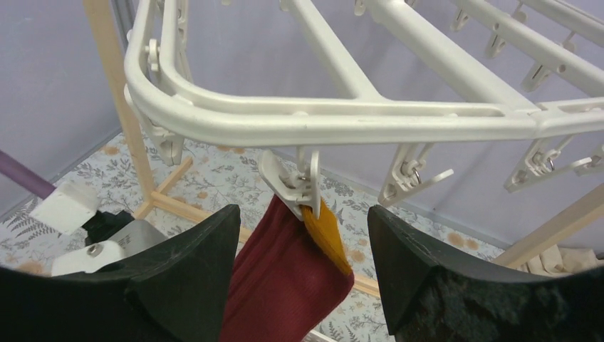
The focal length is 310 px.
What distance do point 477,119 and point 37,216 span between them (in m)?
0.201

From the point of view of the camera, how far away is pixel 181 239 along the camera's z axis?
0.099 m

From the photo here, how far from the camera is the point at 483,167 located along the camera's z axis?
642 millimetres

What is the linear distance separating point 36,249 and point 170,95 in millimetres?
621

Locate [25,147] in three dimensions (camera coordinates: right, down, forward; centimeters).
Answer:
(-55.3, -5.4, 60.2)

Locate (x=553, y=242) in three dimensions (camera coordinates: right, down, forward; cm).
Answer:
(29.0, 7.9, 35.5)

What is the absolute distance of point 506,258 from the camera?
16.25 inches

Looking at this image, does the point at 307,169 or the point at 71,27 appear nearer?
the point at 307,169

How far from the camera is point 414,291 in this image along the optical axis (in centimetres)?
8.6

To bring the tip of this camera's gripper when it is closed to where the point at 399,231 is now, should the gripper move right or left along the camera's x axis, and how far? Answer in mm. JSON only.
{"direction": "right", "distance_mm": 33}

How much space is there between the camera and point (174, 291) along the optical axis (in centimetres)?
7.7

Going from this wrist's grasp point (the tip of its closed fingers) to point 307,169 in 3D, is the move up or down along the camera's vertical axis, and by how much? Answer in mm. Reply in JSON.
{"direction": "up", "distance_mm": 20}

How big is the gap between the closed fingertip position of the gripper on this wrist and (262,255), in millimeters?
53

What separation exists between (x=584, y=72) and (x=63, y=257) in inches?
12.84

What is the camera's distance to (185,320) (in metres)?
0.084

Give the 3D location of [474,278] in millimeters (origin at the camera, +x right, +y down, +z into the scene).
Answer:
(33, 20, 60)

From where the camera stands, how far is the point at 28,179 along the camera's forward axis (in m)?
0.130

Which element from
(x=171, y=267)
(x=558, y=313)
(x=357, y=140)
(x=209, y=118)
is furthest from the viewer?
(x=357, y=140)

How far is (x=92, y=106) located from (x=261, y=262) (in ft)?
2.420

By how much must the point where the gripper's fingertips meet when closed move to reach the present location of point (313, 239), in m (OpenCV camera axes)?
(0.005, 0.016, 0.012)

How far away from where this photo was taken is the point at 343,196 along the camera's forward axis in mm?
749

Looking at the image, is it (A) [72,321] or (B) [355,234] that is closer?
(A) [72,321]

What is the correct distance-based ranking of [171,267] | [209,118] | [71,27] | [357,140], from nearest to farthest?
[171,267], [209,118], [357,140], [71,27]

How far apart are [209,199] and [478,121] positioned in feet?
1.993

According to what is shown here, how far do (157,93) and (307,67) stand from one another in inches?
21.95

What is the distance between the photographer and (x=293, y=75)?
656 mm

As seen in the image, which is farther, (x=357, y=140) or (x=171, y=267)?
(x=357, y=140)
